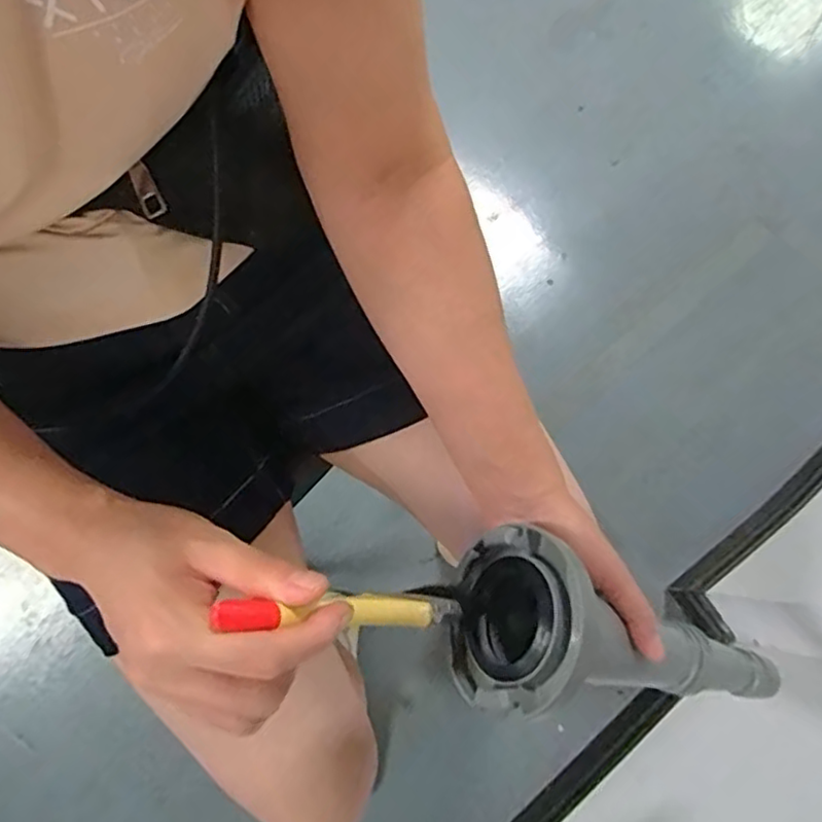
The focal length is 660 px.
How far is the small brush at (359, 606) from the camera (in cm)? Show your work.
Edge pixels: (209, 614), (461, 607)
Actual size across the line of sight: about 11.8 cm
Apparent size = sqrt((461 - 209)^2 + (614 - 607)^2) = 252 px
Depth = focal length * actual size / apparent size = 660 * 11.8 / 252 = 30.9 cm
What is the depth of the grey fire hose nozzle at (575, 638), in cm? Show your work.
Edge pixels: (455, 683), (775, 666)
Actual size across the line of sight: about 21.6 cm
Apparent size = sqrt((775 - 455)^2 + (683 - 666)^2) = 320 px
Depth = focal length * actual size / apparent size = 660 * 21.6 / 320 = 44.6 cm
